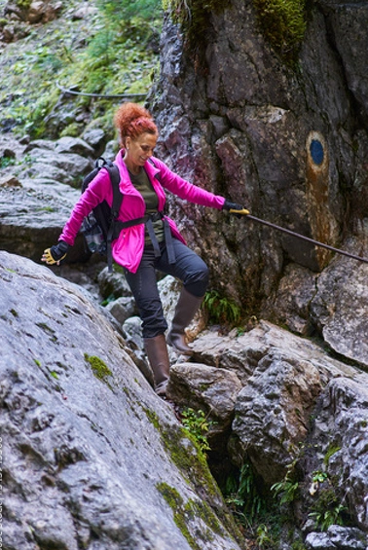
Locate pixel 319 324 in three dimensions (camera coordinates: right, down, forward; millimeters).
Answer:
(1638, 599, 6982)

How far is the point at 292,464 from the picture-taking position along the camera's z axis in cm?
479

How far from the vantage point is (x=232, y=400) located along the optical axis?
18.1 ft

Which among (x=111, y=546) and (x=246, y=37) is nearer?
(x=111, y=546)

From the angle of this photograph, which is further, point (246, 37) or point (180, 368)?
point (246, 37)

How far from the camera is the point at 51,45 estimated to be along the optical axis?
53.1 ft

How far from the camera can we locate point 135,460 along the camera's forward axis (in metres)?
3.14

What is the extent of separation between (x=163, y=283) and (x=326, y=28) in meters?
3.88

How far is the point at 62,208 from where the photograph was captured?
9.48 metres

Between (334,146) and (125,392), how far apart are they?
4.85 m

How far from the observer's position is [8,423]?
2.69m

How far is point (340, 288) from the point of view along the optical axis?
7.09 meters

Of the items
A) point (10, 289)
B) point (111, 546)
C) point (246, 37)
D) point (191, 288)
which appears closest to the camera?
point (111, 546)

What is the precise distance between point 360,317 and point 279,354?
1837 mm

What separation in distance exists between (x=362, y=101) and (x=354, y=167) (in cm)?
84

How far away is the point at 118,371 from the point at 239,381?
2.13m

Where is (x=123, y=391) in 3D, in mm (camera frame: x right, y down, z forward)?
(-407, 781, 3858)

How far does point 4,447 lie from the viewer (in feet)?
8.59

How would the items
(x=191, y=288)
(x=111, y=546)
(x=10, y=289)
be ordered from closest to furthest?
(x=111, y=546) → (x=10, y=289) → (x=191, y=288)

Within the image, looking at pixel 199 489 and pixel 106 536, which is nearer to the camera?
pixel 106 536

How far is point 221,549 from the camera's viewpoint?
333 centimetres

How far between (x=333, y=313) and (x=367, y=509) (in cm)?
335

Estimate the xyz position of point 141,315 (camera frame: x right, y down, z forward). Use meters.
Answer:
(-0.40, 0.39, 5.51)
